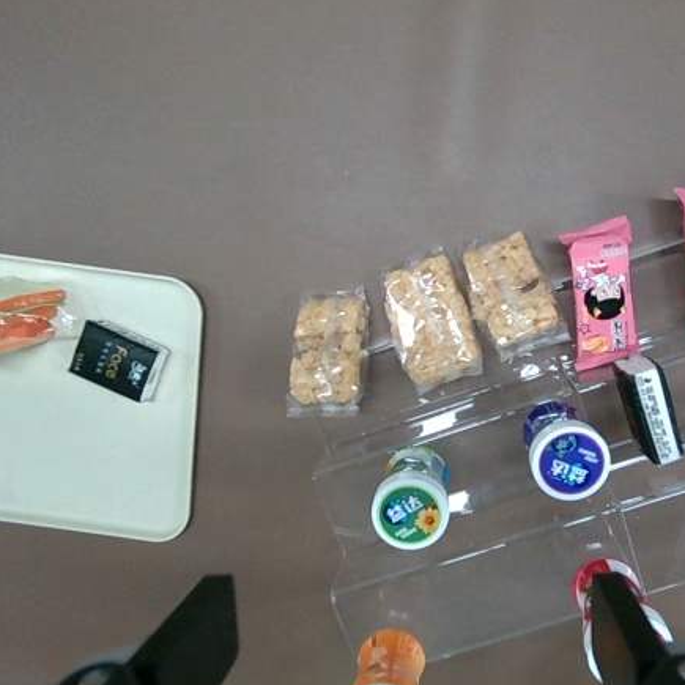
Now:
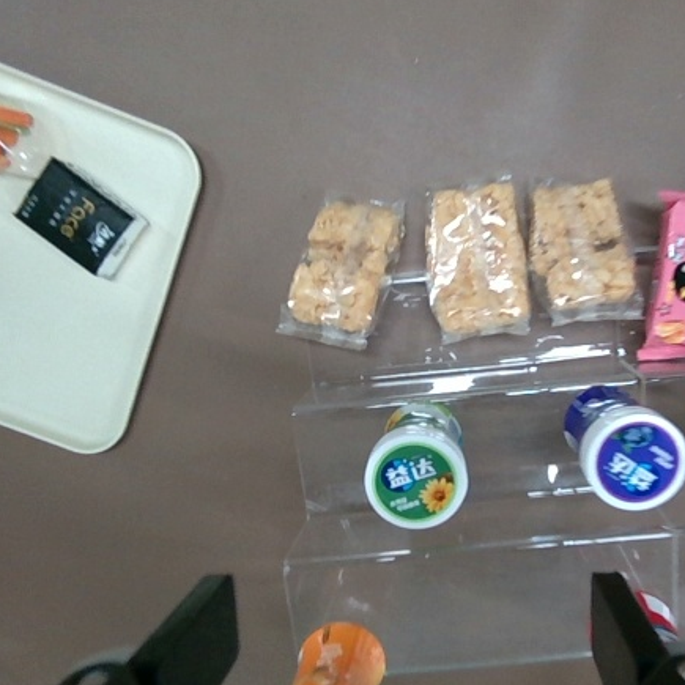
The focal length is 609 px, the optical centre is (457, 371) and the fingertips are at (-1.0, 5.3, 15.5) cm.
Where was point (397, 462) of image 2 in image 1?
[393, 502]
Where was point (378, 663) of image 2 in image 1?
[418, 654]
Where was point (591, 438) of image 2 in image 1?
[533, 453]
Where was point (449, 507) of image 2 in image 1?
[439, 528]
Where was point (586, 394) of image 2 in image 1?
[534, 413]
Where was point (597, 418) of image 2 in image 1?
[535, 436]
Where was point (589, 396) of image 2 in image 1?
[536, 414]
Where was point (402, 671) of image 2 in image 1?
[438, 657]
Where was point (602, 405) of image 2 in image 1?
[546, 420]
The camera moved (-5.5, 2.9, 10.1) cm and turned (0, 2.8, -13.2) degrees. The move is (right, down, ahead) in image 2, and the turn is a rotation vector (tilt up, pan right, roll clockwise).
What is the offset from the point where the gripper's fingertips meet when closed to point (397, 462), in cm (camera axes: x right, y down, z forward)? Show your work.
Match in image 1: (393, 502)
Lens distortion: small
Without the rotation = (393, 502) rotated by (0, -2.8, 13.2) degrees = (334, 481)
Parallax in x = 334 − 397 = -63 px
Pixels from centre = 334 − 457 = -123 px
Depth = (focal length × move right − pixels from centre × move ahead) / parallax = (609 × (-5.5) − (-123) × 10.1) / (-63) = (-3349.5 − (-1242.3)) / (-63) = -2107.2 / (-63) = 33.4 cm
Right of the camera = (x − centre x) × depth / focal length = (397 − 457) × 33.4 / 609 = -3.3 cm
Down from the camera = (y − centre y) × depth / focal length = (462 − 371) × 33.4 / 609 = 5.0 cm
Offset = (right, down, depth) − fingertips = (-3.3, 5.0, 33.4) − (-1.0, 5.3, 15.5) = (-2.3, -0.3, 17.9) cm
Would the fingertips close on that exact spot? no
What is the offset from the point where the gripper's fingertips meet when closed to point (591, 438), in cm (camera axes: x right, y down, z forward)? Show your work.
Match in image 1: (533, 453)
Lens distortion: small
Without the rotation = (533, 453) rotated by (0, -2.8, 13.2) degrees = (483, 464)
Parallax in x = 483 − 591 = -108 px
Pixels from centre = 483 − 457 = 26 px
Depth = (focal length × move right − pixels from centre × move ahead) / parallax = (609 × (-5.5) − 26 × 10.1) / (-108) = (-3349.5 − 262.6) / (-108) = -3612.1 / (-108) = 33.4 cm
Right of the camera = (x − centre x) × depth / focal length = (591 − 457) × 33.4 / 609 = 7.3 cm
Down from the camera = (y − centre y) × depth / focal length = (438 − 371) × 33.4 / 609 = 3.7 cm
Offset = (right, down, depth) − fingertips = (7.3, 3.7, 33.4) − (-1.0, 5.3, 15.5) = (8.3, -1.6, 17.9) cm
Would the fingertips close on that exact spot? no
